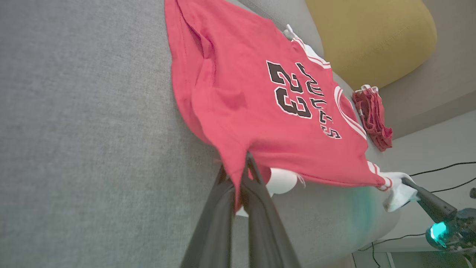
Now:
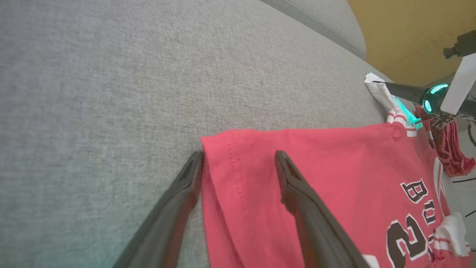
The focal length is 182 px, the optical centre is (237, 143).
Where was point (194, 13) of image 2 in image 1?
out of view
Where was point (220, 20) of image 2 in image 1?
out of view
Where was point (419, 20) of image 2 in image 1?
[364, 32]
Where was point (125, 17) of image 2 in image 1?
out of view
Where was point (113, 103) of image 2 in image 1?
out of view
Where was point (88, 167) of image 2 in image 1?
[106, 11]
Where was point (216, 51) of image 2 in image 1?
out of view
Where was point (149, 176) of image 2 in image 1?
[133, 26]
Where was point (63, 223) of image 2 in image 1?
[92, 23]
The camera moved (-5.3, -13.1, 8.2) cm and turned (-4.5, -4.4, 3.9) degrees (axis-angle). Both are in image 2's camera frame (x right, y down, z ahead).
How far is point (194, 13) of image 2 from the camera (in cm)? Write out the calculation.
Same point in image 1: out of view, so can't triangulate
Depth ≈ 13.8 cm
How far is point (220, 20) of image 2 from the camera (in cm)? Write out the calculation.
Same point in image 1: out of view, so can't triangulate
Depth ≈ 15.2 cm
